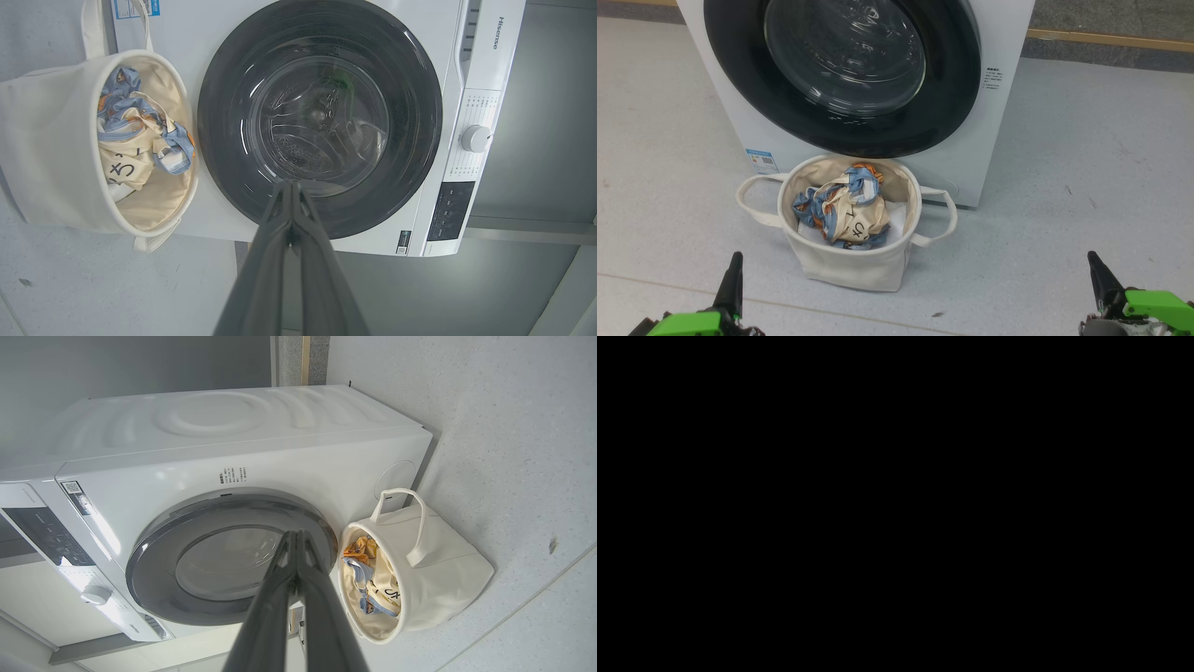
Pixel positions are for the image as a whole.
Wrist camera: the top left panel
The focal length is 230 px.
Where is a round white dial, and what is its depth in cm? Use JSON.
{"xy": [474, 138], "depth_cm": 43.6}
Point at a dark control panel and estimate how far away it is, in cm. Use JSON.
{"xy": [450, 210], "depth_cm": 50.0}
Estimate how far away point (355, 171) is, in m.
0.508
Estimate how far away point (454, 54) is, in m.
0.411
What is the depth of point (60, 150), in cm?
29.6
